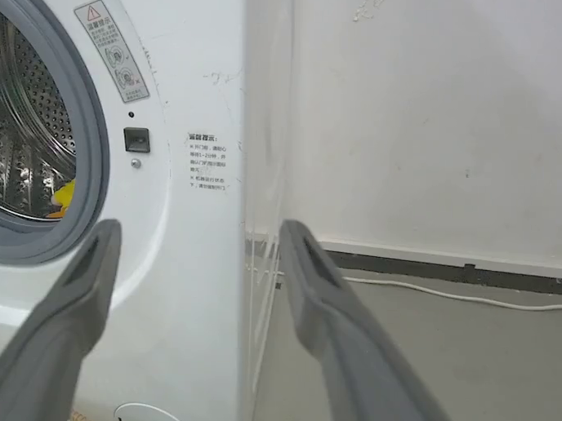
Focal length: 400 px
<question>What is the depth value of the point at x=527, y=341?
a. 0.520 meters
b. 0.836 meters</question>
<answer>b. 0.836 meters</answer>
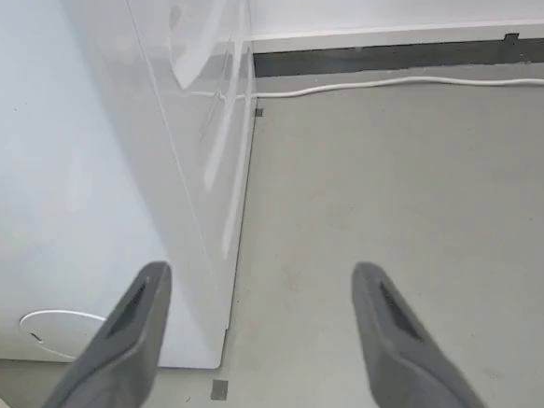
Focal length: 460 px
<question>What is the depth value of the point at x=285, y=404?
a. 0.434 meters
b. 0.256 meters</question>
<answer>a. 0.434 meters</answer>
